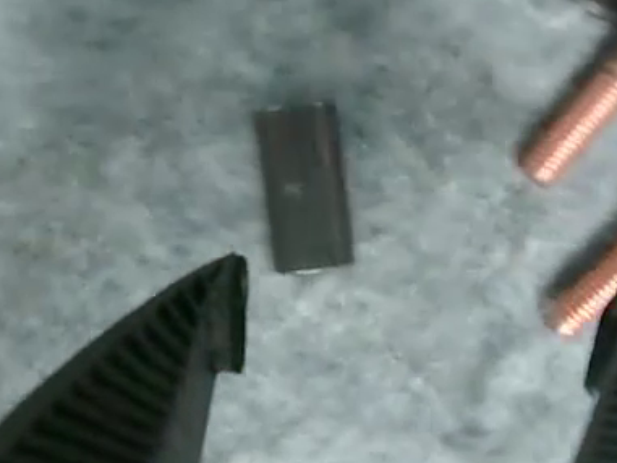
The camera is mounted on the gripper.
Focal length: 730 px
What's the camera depth reading for the loose sleeve? Measure in inches.
Looks like 5.7 in.

Width across the loose sleeve, please. Measure in inches.
Probably around 0.6 in.

how long the loose sleeve is? Measure in inches.
1.3 in.

